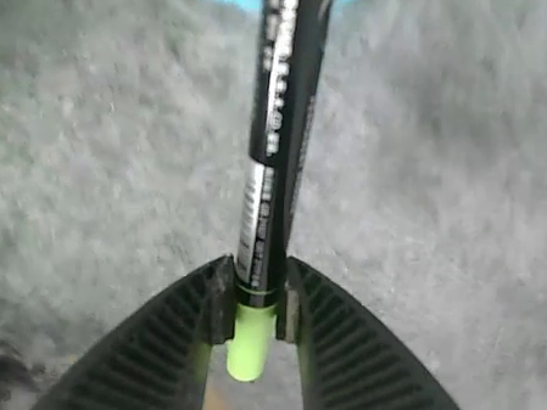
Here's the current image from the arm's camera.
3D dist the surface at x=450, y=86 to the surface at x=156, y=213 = 0.11 m.
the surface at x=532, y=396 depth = 0.24 m.
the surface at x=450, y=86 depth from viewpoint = 0.18 m.
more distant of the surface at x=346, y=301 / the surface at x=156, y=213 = The surface at x=156, y=213.
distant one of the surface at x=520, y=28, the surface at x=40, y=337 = The surface at x=40, y=337.
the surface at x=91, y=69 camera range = 0.18 m.
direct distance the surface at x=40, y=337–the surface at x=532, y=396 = 0.21 m.
